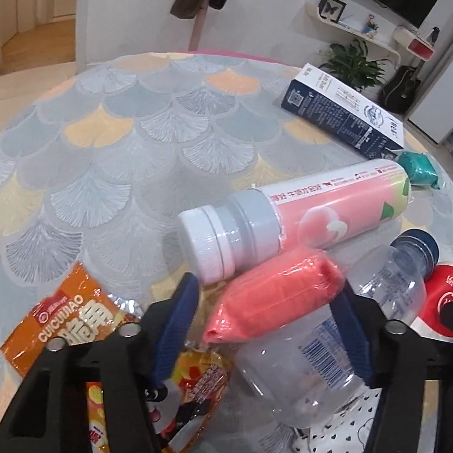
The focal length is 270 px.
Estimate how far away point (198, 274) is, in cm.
12.4
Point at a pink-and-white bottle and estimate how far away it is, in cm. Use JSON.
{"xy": [319, 209], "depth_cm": 14.3}
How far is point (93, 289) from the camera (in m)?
0.118
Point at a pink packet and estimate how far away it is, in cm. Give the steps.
Pixel: (302, 280)
Endpoints: (253, 268), (282, 326)
Size in the image = √((282 - 253)² + (326 - 268)²) = 65 px
Real size ≈ 2.4 cm
Depth = focal length × real size / size in the image = 270 × 2.4 / 65 = 10.0 cm
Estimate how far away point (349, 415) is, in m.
0.128
